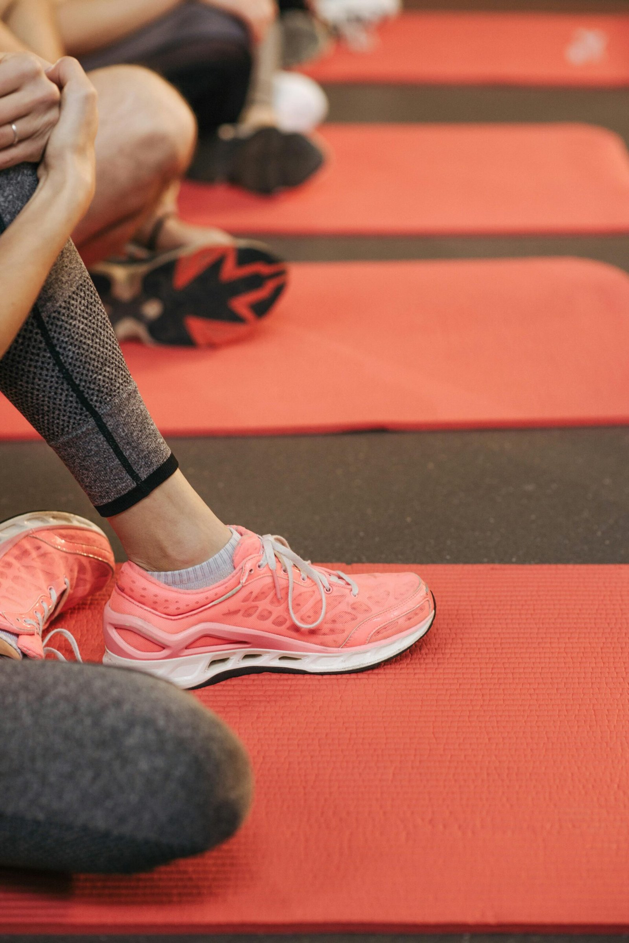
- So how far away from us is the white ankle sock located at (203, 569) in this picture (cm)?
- ~110.0 cm.
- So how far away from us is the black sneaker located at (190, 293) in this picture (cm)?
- ~159.7 cm.
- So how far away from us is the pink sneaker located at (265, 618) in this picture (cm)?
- ~111.1 cm.
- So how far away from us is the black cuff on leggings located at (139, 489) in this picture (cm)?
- ~106.0 cm.
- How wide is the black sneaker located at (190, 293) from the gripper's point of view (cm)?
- ~11.8 cm.
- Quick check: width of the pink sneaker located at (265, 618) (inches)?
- ~4.4 in.
